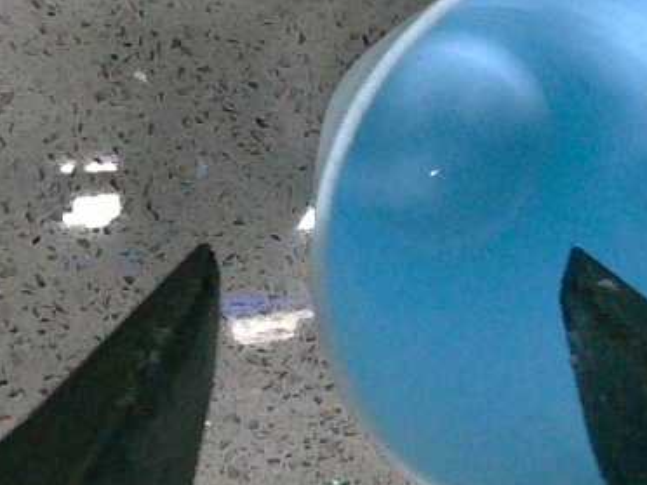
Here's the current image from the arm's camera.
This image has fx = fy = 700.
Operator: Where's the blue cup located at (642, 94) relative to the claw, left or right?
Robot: right
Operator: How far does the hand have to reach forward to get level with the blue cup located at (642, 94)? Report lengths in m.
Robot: 0.044 m
